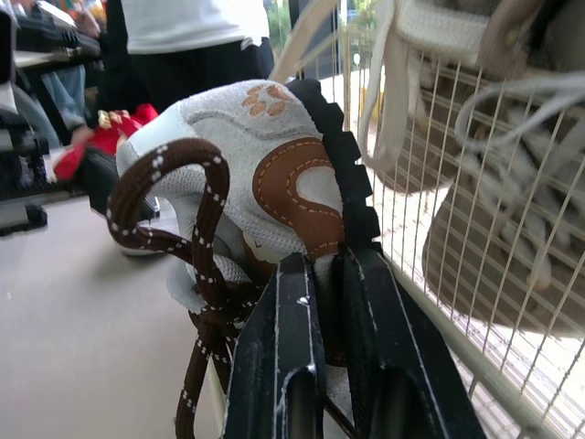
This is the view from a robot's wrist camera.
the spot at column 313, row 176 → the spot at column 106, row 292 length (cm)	29
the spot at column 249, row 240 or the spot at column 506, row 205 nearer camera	spot at column 249, row 240
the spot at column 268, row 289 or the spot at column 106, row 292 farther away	spot at column 106, row 292
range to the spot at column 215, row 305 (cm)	9
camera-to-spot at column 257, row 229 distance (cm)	10
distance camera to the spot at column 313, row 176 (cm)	10
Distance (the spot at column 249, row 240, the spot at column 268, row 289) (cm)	3
